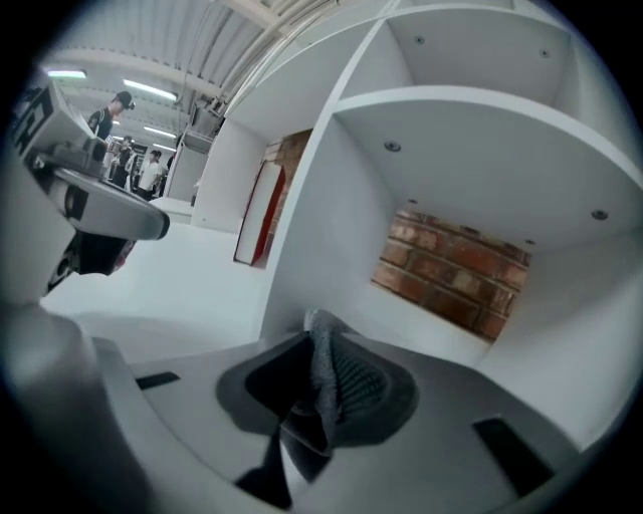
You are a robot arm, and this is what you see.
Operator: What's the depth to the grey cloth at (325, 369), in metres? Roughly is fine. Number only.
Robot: 0.09
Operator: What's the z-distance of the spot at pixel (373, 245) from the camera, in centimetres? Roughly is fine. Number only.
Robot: 24
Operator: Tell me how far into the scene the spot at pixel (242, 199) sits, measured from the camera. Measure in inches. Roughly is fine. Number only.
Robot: 27
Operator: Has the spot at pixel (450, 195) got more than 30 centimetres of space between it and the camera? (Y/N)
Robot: N
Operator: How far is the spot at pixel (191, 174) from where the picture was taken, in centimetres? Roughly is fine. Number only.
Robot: 169
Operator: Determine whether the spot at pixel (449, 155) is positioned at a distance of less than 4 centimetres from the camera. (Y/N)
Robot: N
